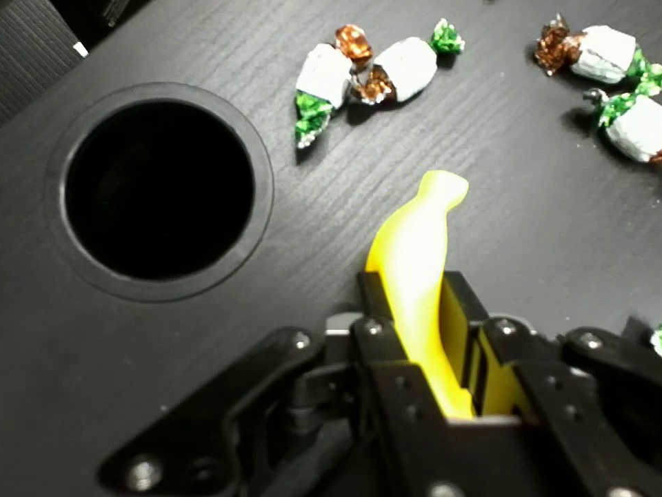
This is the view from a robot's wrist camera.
Need depth of point (x=94, y=419) from the camera. Measure in cm.
Answer:
18.5
30 centimeters — is point (x=459, y=36) closer than that to the camera?
Answer:
yes
Give a pixel on the banana, and its distance along the optical axis in cm. Answer "NOT_FOUND" if you can't see it.
Answer:
(x=412, y=241), 17.1 centimeters
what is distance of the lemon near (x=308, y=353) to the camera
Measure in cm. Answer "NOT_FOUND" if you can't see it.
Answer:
NOT_FOUND
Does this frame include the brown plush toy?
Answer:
no
